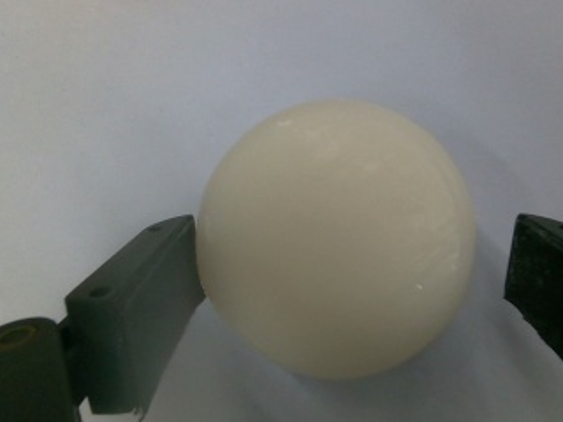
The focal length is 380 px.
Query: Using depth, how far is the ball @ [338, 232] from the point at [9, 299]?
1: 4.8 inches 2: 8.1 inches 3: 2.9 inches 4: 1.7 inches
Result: 1: 4.8 inches
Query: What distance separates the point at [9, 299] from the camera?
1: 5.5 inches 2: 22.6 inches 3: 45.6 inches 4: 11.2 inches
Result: 1: 5.5 inches
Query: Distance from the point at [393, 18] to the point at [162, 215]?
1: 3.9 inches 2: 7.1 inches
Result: 1: 3.9 inches
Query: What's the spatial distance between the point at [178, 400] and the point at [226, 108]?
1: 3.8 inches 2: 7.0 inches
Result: 1: 3.8 inches
